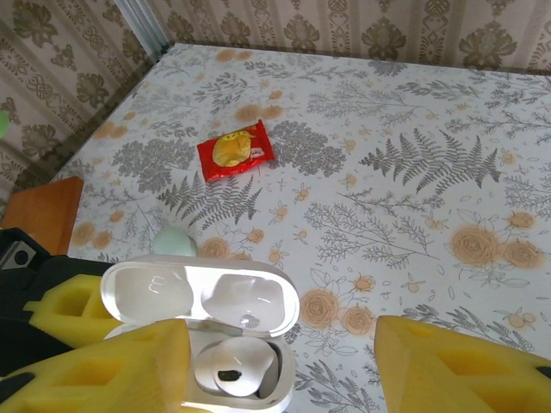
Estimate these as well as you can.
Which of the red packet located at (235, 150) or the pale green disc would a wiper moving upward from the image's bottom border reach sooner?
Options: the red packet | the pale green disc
the pale green disc
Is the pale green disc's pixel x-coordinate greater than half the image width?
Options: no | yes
no
